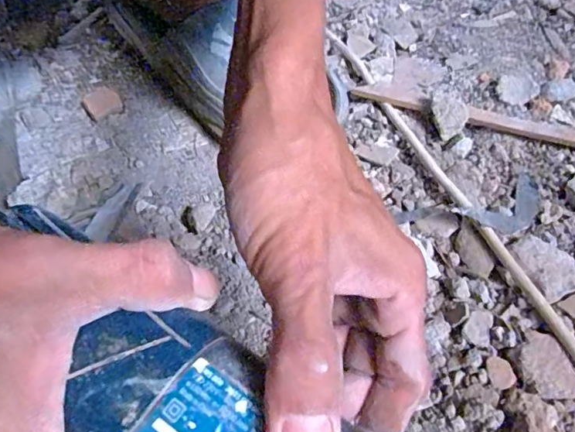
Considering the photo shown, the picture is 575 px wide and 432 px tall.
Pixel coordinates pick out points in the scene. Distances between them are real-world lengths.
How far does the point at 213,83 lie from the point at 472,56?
278 mm

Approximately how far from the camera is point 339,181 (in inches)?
7.24

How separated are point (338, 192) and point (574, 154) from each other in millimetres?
333

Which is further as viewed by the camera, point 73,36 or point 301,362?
point 73,36

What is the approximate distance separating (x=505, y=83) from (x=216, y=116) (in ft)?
0.92

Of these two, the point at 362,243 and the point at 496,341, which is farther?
the point at 496,341

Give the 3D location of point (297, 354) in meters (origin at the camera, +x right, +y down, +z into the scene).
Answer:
(0.003, 0.042, 0.144)

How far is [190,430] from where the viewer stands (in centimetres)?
15.3

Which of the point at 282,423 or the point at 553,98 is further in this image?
the point at 553,98

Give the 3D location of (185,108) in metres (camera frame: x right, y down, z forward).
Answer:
(-0.099, -0.106, 0.494)

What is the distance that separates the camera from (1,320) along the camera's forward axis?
0.16m

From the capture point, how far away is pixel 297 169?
17.7 centimetres

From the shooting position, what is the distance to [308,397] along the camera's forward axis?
0.14 m

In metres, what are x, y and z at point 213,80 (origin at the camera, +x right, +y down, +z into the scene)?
(-0.063, -0.118, 0.432)

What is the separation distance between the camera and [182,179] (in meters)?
0.45

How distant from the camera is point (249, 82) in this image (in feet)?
0.64

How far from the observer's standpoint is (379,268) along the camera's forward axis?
0.617 feet

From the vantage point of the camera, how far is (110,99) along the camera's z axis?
0.52m

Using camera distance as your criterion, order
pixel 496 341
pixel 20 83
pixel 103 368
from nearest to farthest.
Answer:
pixel 103 368 < pixel 496 341 < pixel 20 83

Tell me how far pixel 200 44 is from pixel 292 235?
0.31 metres

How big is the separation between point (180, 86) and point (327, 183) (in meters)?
0.34

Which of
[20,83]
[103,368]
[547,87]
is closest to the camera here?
[103,368]

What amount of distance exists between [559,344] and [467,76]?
291 mm
